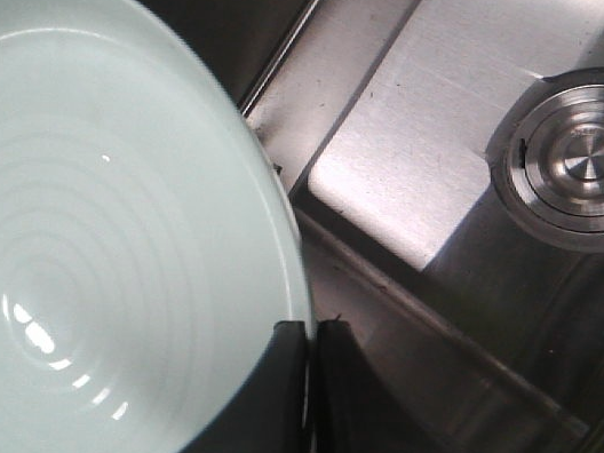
How far from the camera would you say the spot at (591,348) is?
42.3 cm.
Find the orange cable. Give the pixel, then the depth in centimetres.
Not in view.
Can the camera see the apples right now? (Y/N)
N.
How far does the plate at (98,228) lie from the point of view of this shot?
15.0 cm.
What's the z-distance of the drain from the camera?
44.5 cm.
